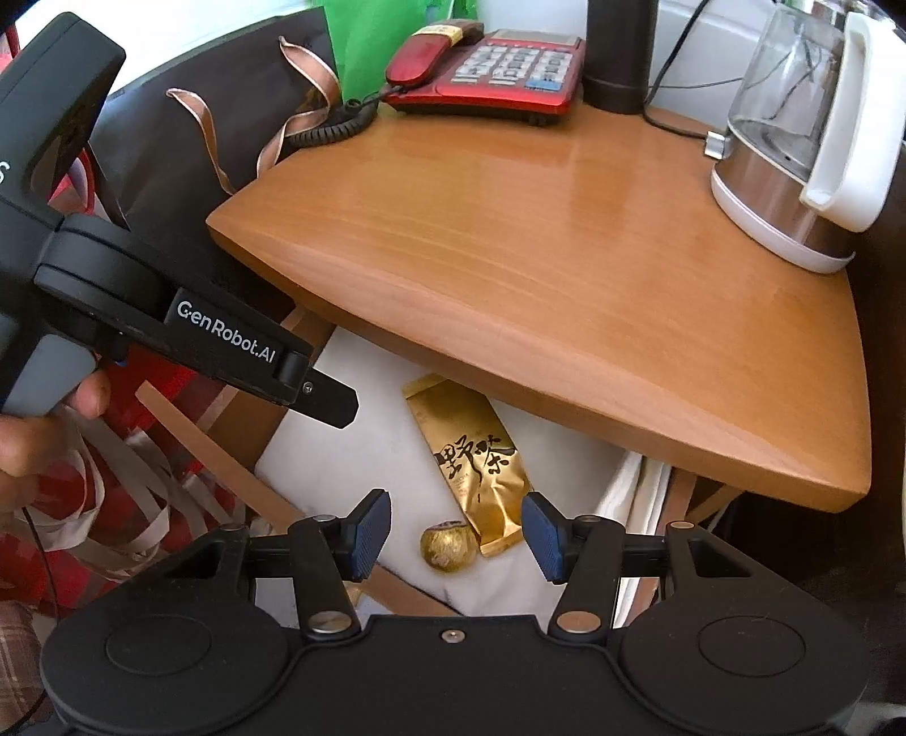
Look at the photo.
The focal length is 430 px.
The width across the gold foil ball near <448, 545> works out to 3.9 cm.
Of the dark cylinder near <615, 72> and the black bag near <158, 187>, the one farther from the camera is the dark cylinder.
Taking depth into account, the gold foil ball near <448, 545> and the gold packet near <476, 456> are 6.8 cm apart.
